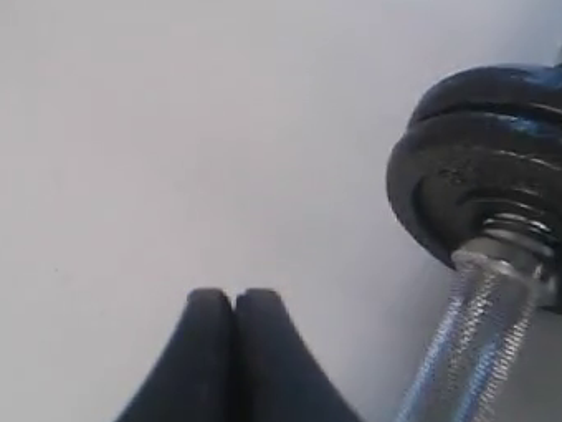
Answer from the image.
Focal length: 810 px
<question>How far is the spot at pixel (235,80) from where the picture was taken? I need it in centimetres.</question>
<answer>Around 34.8 centimetres.</answer>
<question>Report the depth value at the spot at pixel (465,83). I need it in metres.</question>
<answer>Around 0.243 metres.</answer>
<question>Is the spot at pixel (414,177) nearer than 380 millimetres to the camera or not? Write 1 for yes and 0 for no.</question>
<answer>1</answer>
